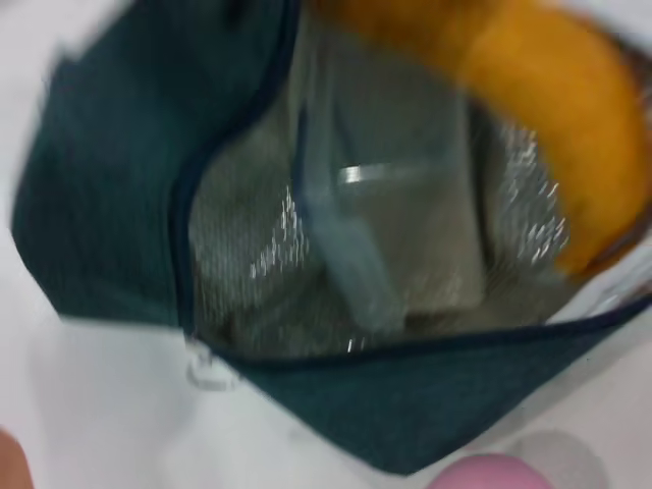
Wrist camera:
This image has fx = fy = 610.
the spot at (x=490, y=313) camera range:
31 cm
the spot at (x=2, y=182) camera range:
54 cm
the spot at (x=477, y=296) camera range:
31 cm
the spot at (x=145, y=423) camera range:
38 cm
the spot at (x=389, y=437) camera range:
23 cm
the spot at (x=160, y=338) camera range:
41 cm
